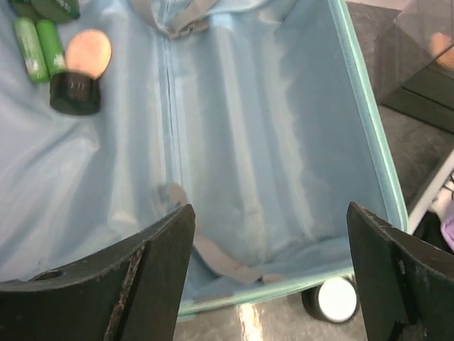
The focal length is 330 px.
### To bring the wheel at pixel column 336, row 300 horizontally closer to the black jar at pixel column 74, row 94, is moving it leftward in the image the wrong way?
No

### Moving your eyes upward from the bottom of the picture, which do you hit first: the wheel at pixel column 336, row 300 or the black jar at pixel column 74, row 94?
The wheel

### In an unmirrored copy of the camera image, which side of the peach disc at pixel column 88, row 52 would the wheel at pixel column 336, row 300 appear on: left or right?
Right

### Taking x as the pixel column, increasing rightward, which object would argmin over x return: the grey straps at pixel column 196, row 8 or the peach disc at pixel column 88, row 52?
The peach disc

